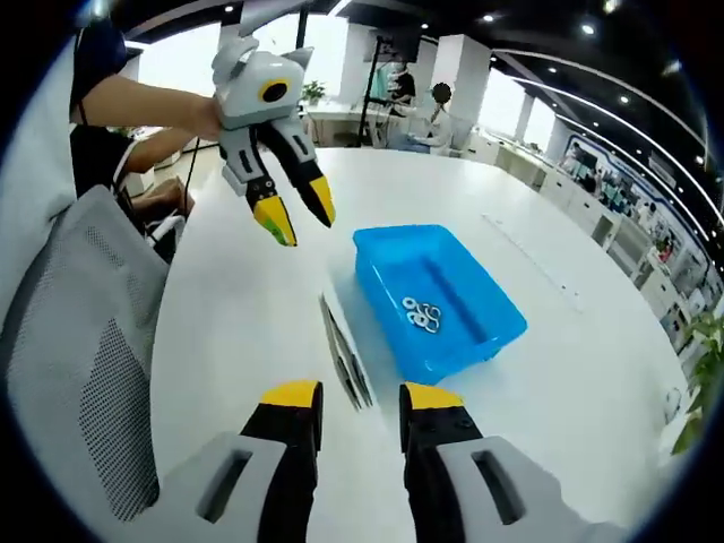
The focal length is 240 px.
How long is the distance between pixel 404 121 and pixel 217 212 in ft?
7.152

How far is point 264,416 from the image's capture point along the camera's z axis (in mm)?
70

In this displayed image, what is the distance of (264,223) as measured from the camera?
0.193 metres

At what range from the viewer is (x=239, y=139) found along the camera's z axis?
170 mm

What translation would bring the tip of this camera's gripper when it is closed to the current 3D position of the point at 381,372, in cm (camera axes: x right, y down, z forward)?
(1.1, 2.1, 6.9)

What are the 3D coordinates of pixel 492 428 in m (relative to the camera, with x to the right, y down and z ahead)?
(0.114, 0.134, 0.158)

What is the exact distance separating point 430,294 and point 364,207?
20.6 centimetres

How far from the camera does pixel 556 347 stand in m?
0.226

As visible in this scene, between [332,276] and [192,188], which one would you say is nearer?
[332,276]

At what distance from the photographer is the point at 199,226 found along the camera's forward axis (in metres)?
0.310

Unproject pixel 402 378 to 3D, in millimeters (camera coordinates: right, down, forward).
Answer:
(33, 88, 192)

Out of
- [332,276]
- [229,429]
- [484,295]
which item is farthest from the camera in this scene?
[332,276]

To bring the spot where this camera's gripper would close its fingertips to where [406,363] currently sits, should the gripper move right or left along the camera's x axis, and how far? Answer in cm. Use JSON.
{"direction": "right", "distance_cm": 3.0}

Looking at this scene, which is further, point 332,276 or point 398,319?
point 332,276

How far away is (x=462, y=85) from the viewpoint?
2800mm

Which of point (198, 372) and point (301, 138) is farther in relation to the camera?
point (301, 138)

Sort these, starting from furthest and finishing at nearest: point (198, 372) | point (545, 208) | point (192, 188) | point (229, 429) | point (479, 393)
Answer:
point (192, 188), point (545, 208), point (479, 393), point (198, 372), point (229, 429)

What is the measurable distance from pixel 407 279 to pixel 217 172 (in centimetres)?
53.2

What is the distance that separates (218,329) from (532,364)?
33.4 centimetres

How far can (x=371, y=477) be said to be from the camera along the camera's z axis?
12.7 centimetres

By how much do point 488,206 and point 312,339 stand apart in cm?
51.1

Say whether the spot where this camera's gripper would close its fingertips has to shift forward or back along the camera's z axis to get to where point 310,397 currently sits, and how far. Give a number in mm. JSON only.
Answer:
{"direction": "back", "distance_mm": 39}

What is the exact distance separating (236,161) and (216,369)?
0.183 m

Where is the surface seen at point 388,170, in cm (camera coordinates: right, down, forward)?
(6.3, -27.4, 57.0)

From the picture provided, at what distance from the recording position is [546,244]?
430 millimetres

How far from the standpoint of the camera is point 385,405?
17.2 cm

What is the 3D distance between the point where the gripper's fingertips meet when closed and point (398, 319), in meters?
0.070
